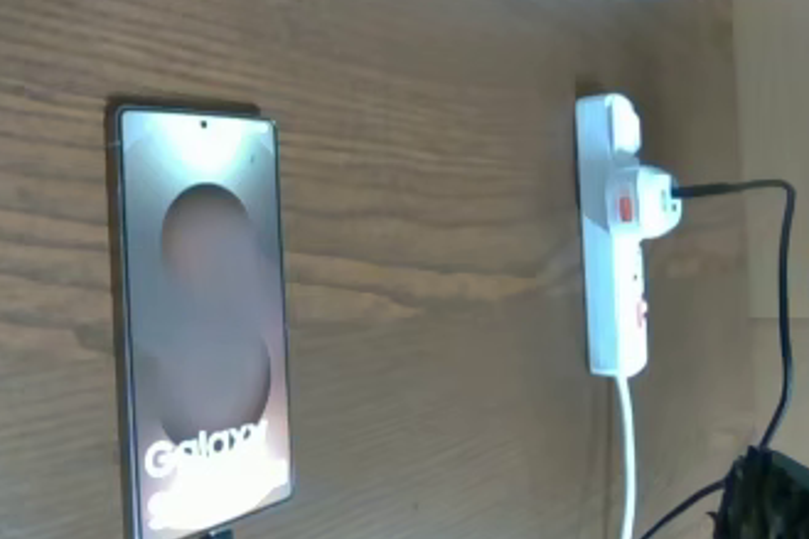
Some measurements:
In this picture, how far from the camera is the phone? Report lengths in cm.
About 30.9 cm
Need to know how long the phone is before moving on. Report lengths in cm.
About 16.0 cm
